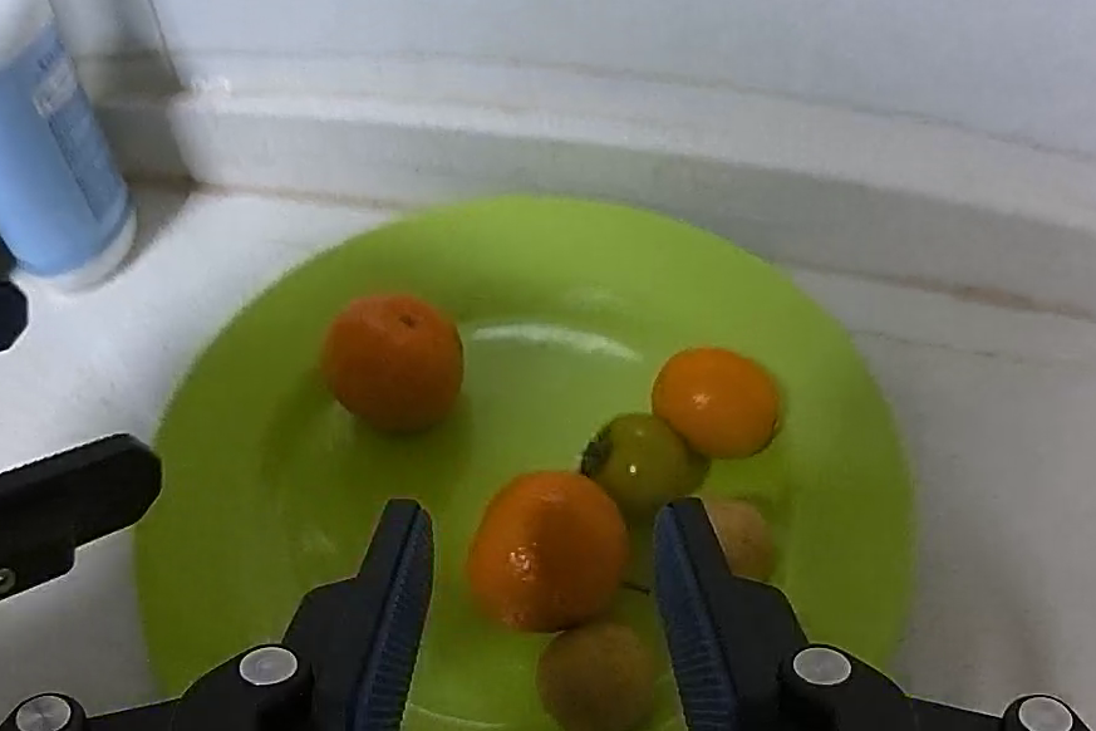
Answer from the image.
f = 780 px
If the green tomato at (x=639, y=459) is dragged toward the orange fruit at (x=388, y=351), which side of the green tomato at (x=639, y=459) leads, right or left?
Left.
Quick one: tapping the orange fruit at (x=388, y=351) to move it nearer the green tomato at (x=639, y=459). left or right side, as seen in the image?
Left.
